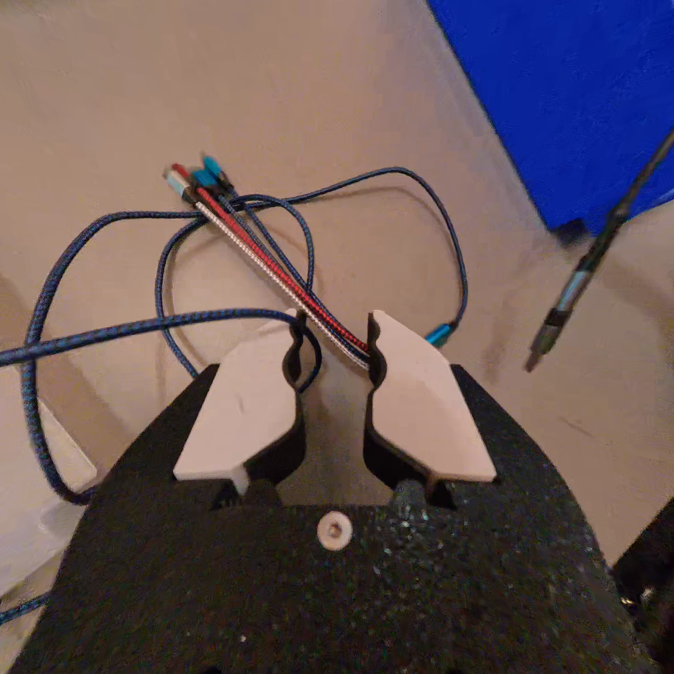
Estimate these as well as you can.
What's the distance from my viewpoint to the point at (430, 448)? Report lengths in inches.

about 2.6 inches

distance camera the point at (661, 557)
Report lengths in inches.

about 9.5 inches

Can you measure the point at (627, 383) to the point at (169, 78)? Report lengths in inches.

about 15.7 inches

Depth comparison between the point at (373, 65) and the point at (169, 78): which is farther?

the point at (373, 65)

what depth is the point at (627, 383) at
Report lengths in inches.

about 8.9 inches

